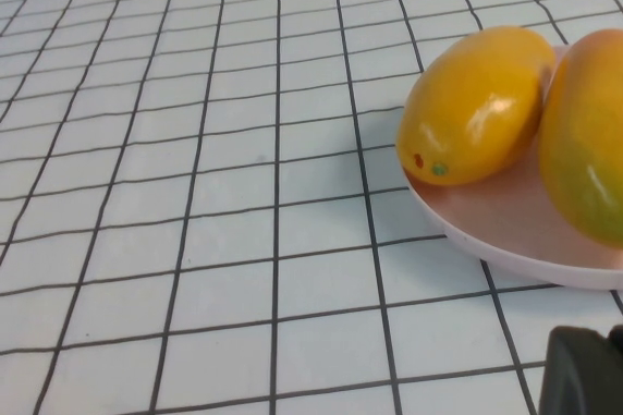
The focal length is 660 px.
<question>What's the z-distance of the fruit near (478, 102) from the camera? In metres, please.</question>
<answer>That's 0.299m.</answer>
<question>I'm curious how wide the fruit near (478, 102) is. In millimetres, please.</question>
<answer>Best guess: 60mm.</answer>
